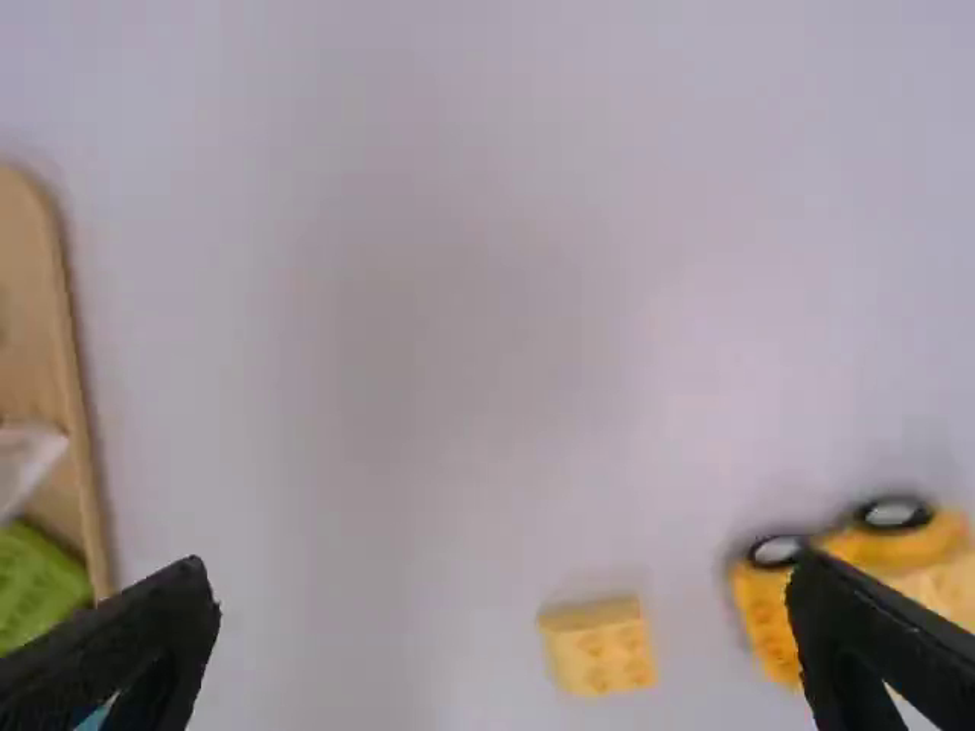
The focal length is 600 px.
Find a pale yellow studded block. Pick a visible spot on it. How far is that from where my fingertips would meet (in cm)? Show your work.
Where the fingertips would meet: pixel (503, 587), depth ≈ 9.5 cm
Pale yellow studded block: pixel (597, 643), depth ≈ 26.2 cm
Forward = object depth − fingertip depth = 26.2 − 9.5 = 16.7 cm
Right of the fingertips ≈ 4.2 cm
Down from the fingertips ≈ 8.6 cm
Total distance = √(forward² + right² + down²) = √(16.7² + 4.2² + 8.6²) = 19.2 cm
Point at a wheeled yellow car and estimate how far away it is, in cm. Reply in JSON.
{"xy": [911, 544], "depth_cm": 23.8}
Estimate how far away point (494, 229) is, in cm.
26.2
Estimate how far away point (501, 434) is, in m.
0.272
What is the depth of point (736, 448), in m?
0.264
